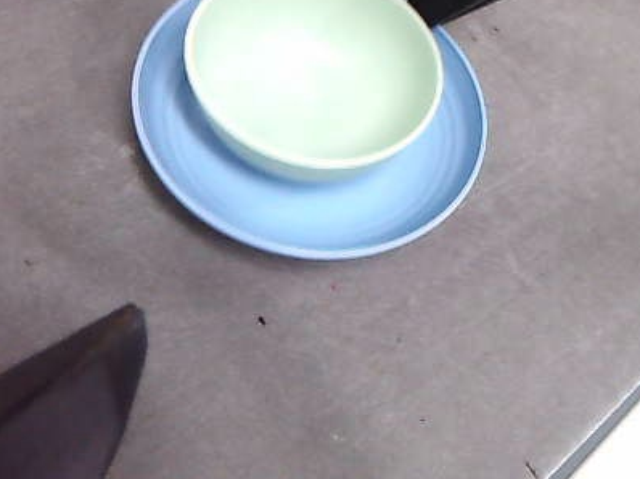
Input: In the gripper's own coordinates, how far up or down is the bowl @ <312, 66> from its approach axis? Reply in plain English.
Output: You'd move 4.5 centimeters down.
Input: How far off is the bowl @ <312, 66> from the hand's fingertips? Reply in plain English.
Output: My estimate: 35.9 centimeters.
